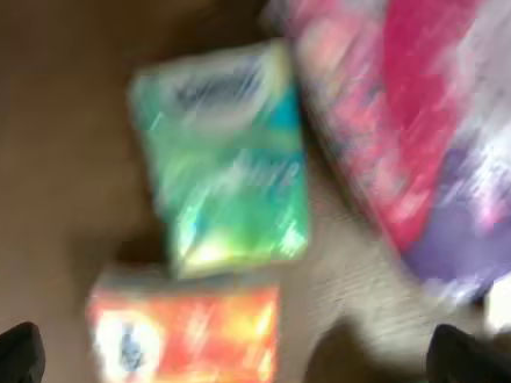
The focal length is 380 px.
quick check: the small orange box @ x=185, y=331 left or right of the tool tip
Left for the small orange box @ x=185, y=331.
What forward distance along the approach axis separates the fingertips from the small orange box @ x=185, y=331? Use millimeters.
About 47 mm.
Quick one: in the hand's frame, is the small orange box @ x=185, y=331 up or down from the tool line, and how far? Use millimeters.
Move 39 mm down.
